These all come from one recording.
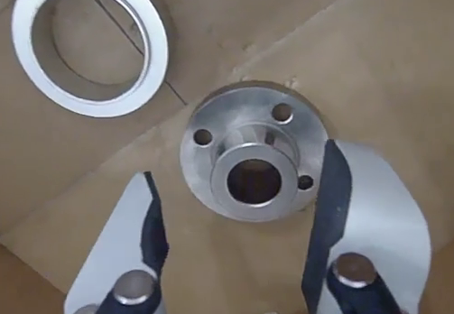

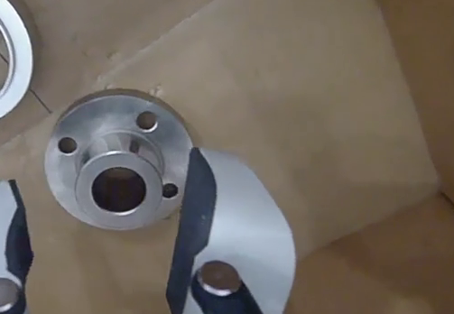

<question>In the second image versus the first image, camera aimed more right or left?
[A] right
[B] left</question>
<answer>A</answer>
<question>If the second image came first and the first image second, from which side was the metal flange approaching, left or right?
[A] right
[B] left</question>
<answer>B</answer>
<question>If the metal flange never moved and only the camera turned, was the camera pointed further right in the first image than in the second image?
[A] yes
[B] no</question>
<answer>B</answer>
